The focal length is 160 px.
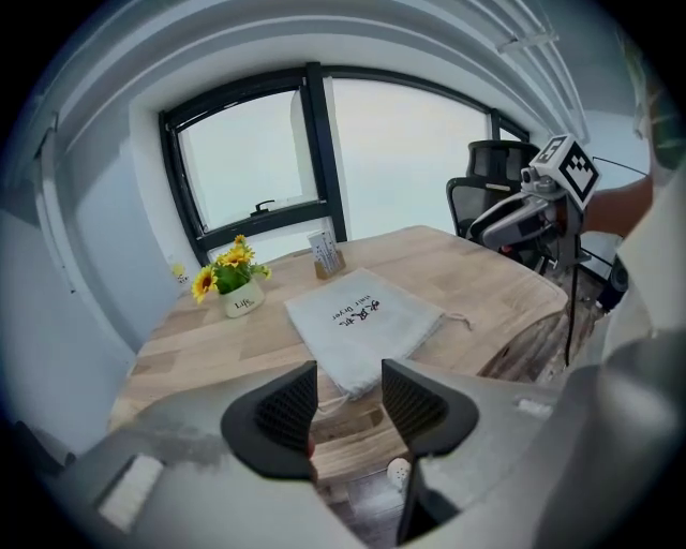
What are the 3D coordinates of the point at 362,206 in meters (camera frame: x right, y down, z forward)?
(0.112, -0.488, 1.041)

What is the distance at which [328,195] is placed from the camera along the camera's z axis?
2.875 ft

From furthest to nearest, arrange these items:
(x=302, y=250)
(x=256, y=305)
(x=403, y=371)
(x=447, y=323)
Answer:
1. (x=302, y=250)
2. (x=256, y=305)
3. (x=447, y=323)
4. (x=403, y=371)

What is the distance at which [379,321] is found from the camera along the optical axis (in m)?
0.323

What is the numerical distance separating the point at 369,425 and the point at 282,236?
1.045 m

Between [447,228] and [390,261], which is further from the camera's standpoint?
[447,228]

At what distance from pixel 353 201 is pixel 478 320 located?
3.187 ft

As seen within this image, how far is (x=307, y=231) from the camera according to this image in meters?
1.022

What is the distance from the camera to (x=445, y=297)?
0.356 m

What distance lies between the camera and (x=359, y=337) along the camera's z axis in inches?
11.61

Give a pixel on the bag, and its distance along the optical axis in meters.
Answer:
(359, 318), 0.340 meters

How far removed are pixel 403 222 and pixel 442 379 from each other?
1267 millimetres

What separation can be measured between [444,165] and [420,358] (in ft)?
4.692

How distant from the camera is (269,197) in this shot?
88.2cm

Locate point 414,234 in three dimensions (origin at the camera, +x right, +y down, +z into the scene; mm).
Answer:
(338, -218, 754)

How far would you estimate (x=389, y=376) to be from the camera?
0.098 metres

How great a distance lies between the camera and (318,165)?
79.8cm

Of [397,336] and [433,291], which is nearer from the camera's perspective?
[397,336]
